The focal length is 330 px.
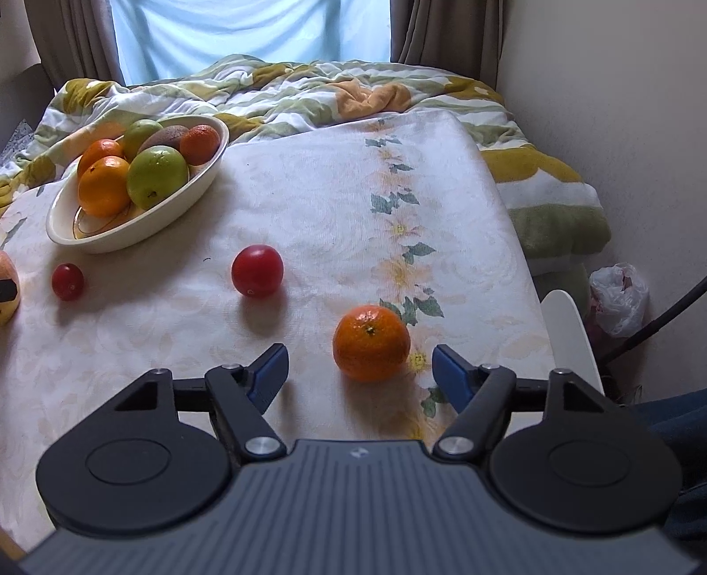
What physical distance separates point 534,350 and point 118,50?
1.76 metres

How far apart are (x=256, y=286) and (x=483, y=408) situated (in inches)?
5.45

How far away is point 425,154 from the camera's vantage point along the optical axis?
11.16 inches

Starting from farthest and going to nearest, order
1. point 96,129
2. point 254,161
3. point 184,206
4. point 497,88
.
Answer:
point 497,88 > point 96,129 > point 254,161 > point 184,206

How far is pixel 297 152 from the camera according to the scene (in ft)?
0.94

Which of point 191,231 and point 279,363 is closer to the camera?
point 279,363

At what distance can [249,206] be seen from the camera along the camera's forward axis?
0.789ft

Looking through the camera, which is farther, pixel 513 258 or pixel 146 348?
pixel 513 258

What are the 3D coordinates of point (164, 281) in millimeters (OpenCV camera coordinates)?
(-129, 6, 194)

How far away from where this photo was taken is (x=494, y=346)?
0.16 m

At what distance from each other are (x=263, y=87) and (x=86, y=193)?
87.7cm

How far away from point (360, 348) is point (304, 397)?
40 millimetres

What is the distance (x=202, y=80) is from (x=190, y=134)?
97.5 cm

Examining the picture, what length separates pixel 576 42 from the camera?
54.0 cm

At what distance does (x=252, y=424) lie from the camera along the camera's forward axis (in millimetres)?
65

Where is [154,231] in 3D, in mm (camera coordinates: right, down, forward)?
(-150, -30, 210)

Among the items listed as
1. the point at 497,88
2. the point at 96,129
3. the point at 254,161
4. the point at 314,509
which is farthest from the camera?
the point at 497,88

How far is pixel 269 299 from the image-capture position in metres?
0.19

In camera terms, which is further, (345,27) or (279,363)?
(345,27)

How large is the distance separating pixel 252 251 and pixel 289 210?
68mm

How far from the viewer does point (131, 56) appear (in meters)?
1.04

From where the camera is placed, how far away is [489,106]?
0.75 metres

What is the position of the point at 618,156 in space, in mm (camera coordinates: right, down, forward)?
(566, -250, 515)
